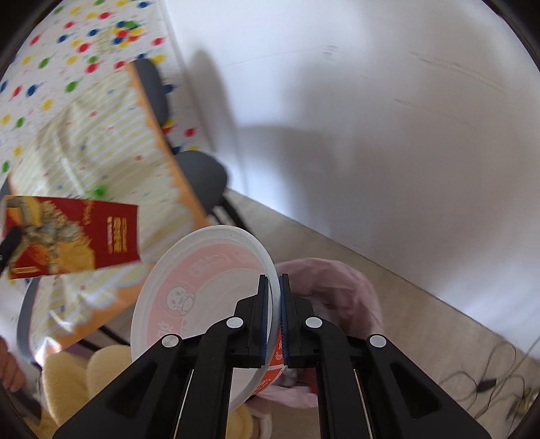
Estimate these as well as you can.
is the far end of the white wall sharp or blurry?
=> a bit blurry
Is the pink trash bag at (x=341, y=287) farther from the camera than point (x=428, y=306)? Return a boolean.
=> False
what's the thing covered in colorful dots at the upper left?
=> it looks like a white cloth or sheet with multicolored polka dots.
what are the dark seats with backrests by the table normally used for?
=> sitting on
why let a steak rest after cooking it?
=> so it keeps its juices
